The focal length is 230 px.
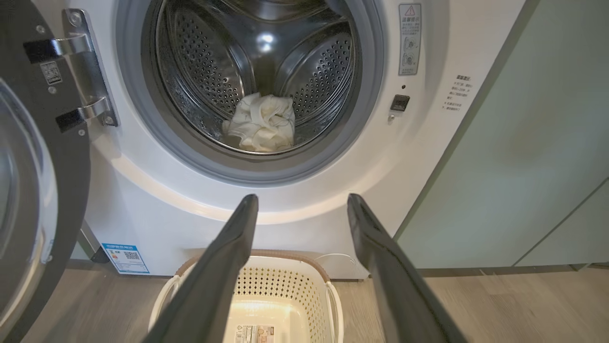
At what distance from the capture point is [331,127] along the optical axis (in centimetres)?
37.5

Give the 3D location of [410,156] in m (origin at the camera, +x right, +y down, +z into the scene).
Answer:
(0.163, -0.014, 0.354)

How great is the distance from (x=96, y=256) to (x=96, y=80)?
416 millimetres

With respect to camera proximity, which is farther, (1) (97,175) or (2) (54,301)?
(2) (54,301)

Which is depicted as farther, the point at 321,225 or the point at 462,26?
the point at 321,225

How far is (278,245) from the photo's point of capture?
47.2 cm

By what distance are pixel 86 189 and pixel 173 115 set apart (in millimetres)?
146

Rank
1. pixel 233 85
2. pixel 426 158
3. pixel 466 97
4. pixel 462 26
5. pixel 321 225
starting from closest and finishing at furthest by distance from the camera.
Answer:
pixel 462 26, pixel 466 97, pixel 426 158, pixel 321 225, pixel 233 85

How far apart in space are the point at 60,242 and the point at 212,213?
0.199 m

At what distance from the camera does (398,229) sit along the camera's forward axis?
1.533ft

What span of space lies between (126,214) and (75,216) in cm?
12.8

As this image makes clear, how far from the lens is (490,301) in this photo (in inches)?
24.27

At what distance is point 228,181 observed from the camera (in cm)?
38.9

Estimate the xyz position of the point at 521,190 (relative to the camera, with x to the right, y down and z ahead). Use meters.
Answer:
(0.418, 0.049, 0.431)

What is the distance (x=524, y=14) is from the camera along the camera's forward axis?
0.809 feet

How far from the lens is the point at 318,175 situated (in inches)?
15.42

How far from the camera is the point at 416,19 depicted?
0.257m
